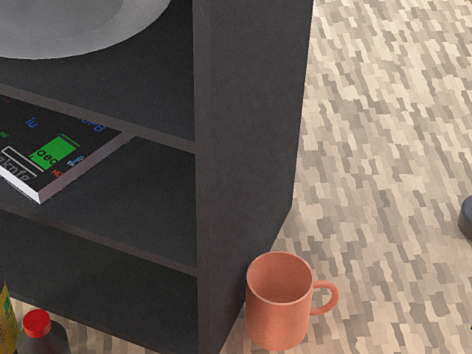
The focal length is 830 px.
The depth of the mug @ [282, 286] is 1098 mm.
Along the camera's viewing axis, the point at [87, 286] is 1111 mm out.
From the lens, the point at [251, 241] is about 1043 mm away.
In the comparison between the point at [234, 144] and the point at [456, 152], the closer to the camera is the point at [234, 144].
In camera coordinates, the point at [88, 254] has a depth of 1148 mm.
